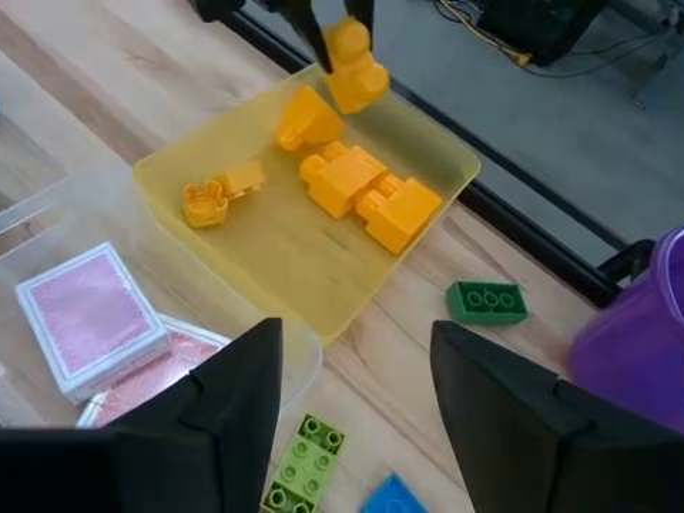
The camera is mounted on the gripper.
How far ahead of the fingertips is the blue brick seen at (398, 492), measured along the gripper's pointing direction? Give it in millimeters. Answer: 136 mm
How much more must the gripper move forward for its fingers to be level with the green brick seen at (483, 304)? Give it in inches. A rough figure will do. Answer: 10 in
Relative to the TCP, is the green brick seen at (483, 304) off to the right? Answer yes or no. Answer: yes
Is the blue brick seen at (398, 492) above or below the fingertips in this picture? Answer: below
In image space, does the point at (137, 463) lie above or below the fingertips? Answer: below
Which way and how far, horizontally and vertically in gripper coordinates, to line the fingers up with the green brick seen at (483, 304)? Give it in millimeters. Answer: 133 mm to the right and 121 mm down
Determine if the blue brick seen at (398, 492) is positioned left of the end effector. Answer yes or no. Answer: no
